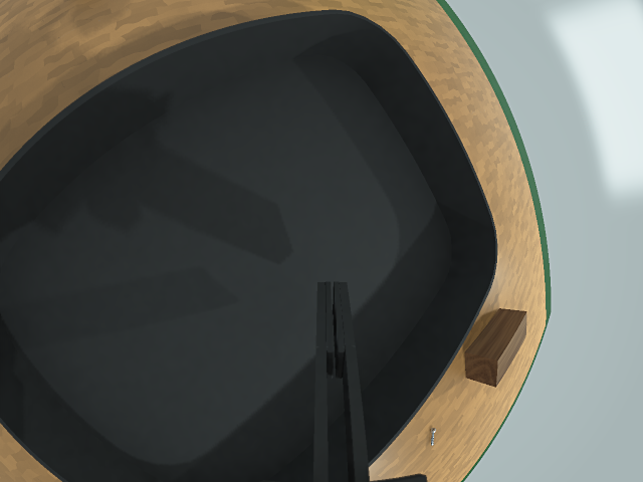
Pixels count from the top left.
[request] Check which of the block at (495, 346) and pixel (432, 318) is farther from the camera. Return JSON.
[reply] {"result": "block at (495, 346)"}
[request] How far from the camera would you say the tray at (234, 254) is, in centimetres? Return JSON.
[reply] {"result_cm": 11.4}
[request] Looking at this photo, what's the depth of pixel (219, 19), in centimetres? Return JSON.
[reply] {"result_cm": 11.1}
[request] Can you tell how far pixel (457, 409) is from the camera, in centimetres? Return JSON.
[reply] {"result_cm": 21.5}
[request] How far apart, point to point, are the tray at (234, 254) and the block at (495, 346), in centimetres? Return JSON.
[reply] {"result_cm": 25.5}
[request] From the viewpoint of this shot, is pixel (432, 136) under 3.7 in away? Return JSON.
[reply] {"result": false}
